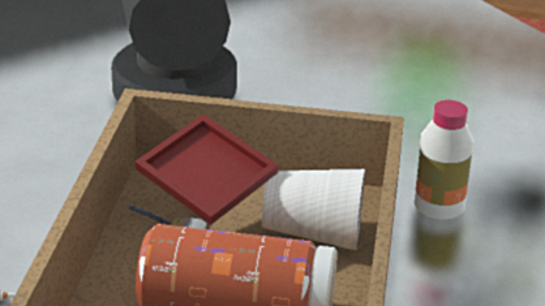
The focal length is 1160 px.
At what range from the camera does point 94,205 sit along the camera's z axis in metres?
0.981

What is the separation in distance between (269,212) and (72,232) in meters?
0.166

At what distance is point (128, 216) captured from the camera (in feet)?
3.406

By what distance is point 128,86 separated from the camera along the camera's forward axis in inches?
46.21

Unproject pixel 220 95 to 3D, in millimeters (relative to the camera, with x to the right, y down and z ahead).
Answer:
(-53, -59, 1187)

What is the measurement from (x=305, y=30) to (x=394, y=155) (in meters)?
0.389

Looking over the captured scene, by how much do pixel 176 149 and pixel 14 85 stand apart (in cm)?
30.1

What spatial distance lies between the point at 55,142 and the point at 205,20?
0.621ft

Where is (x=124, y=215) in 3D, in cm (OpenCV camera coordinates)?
(-13.2, 5.5, 104.0)

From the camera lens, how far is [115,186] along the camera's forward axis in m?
1.044

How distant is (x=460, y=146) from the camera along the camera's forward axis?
1.013m

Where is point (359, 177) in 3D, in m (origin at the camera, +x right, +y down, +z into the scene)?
(0.073, 0.021, 0.976)

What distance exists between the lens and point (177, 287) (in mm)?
879

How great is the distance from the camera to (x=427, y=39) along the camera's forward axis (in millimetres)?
1343

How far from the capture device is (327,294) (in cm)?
86.9

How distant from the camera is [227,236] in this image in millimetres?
897
